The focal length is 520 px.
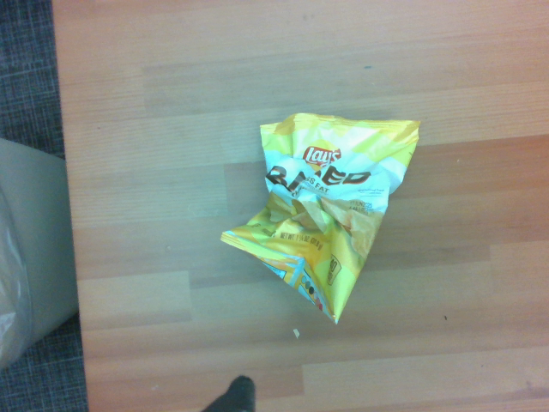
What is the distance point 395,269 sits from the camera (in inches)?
16.75

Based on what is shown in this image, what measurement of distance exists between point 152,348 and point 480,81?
342mm

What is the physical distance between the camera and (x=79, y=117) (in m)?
0.423

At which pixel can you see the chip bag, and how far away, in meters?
[330,215], 0.380 meters

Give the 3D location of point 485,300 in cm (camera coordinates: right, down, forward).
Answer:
(17.2, 7.6, 42.4)

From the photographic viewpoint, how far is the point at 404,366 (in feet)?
1.396

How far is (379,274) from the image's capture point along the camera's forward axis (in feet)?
1.397

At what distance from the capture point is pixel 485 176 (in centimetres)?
42.2

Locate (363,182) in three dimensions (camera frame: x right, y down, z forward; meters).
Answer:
(0.067, -0.018, 0.387)

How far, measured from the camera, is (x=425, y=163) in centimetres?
42.2

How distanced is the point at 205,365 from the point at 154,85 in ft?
0.760

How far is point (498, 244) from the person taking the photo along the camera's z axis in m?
0.424

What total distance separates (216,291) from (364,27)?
245 millimetres

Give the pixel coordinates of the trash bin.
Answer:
[30,240]

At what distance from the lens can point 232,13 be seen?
42.1cm

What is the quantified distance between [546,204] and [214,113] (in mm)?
278
